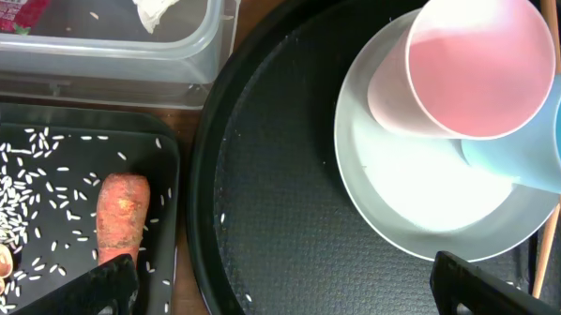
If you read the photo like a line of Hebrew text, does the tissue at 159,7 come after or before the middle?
After

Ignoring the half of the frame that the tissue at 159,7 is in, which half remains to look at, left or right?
Right

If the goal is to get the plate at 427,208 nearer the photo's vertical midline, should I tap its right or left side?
Right

